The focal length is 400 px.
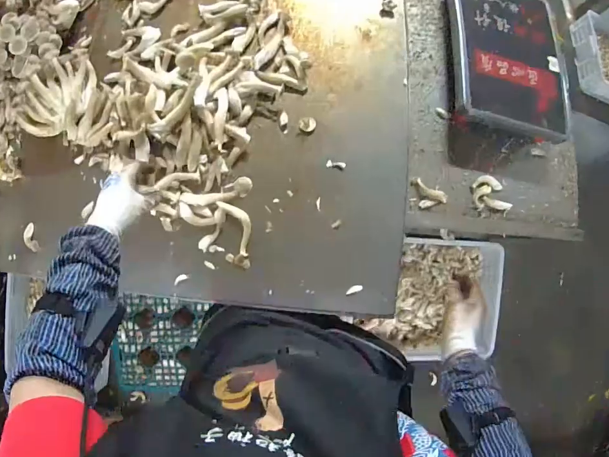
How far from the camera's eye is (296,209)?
26.38 inches

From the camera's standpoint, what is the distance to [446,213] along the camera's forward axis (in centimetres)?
87.0

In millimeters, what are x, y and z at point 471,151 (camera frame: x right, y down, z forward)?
(399, -179, 863)

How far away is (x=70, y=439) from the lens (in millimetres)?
233

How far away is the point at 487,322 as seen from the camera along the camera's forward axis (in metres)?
1.294

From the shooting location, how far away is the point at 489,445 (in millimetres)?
412

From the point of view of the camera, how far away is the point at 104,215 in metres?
0.490

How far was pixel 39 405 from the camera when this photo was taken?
10.67 inches

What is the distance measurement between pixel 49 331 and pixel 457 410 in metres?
0.514

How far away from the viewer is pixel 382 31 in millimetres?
692

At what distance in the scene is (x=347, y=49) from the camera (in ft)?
2.255

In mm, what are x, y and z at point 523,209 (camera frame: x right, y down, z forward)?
(545, -50, 866)

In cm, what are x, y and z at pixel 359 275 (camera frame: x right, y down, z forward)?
(9.5, 8.0, 67.2)
